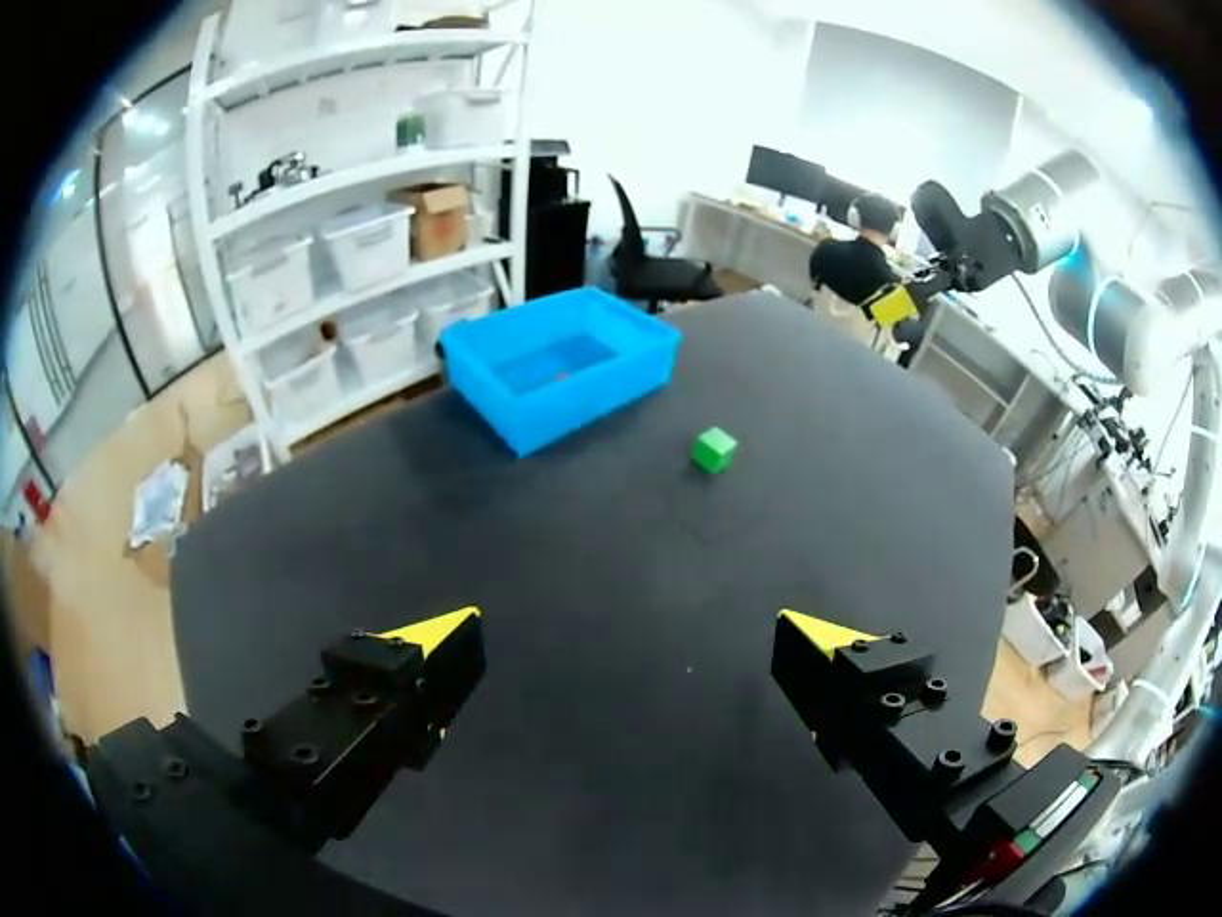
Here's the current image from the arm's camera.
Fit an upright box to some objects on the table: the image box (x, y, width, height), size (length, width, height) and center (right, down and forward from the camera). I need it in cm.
green cube: [691, 426, 46, 48], [3.6, 3.1, 2.7], [10.3, -0.5, 39.6] cm

